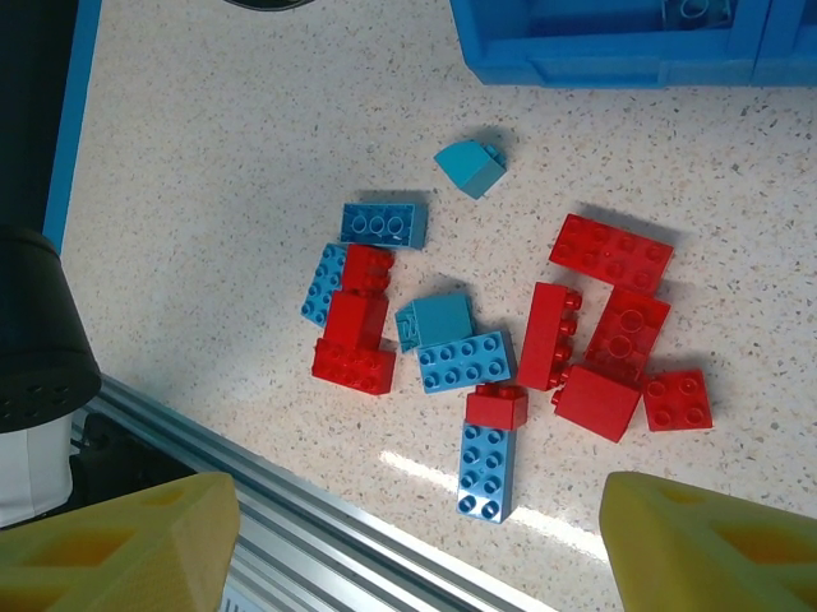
- If the gripper swept sideways toward the red bricks, which of its sides, left or right, would the gripper reach last, as seen from the camera?
- right
- Which side of the long blue brick located at 485,466 would I tap, left or right as seen in the image, to move it farther from the red bricks?
- right
- Would the long blue brick located at 485,466 have a bigger row number than the red bricks in an image array where row 0 is the top?
- yes
